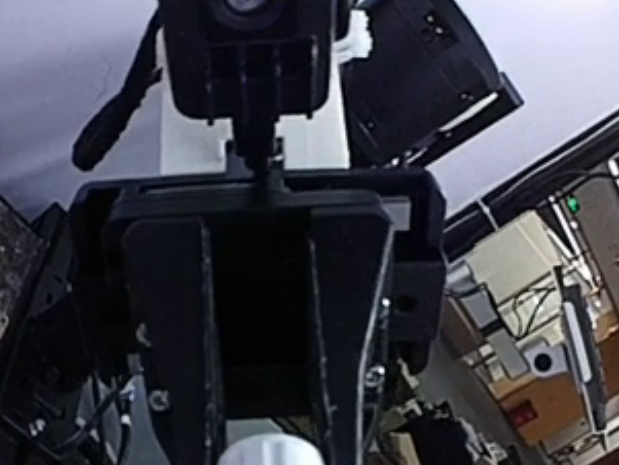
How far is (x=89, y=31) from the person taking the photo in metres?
0.629

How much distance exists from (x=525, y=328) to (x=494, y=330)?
0.229 feet

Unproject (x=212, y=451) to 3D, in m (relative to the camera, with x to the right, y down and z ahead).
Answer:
(-0.019, 0.044, 0.137)

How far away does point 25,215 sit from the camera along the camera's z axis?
702mm

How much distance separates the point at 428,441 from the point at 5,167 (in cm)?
329.6

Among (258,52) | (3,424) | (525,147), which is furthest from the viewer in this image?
(525,147)

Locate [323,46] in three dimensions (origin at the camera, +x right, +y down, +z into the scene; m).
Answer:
(0.003, -0.039, 0.147)

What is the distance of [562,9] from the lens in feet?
2.201

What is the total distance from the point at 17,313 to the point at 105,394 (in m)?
0.100

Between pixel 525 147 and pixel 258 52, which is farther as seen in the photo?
pixel 525 147

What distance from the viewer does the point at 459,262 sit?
0.770 meters

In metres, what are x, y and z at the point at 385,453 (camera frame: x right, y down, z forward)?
(0.407, 1.147, 3.553)

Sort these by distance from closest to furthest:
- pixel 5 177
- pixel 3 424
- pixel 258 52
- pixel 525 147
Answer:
pixel 258 52 < pixel 3 424 < pixel 5 177 < pixel 525 147

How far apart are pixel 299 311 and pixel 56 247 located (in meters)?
0.519

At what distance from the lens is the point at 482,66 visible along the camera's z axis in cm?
24.8

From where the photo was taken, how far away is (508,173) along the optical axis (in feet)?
2.477

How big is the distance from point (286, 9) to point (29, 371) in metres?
0.432

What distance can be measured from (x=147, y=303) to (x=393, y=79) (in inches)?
5.44

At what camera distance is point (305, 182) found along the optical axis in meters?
0.192

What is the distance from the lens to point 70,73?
0.644m

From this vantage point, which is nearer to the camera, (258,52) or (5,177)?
(258,52)

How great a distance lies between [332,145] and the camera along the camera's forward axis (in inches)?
9.45
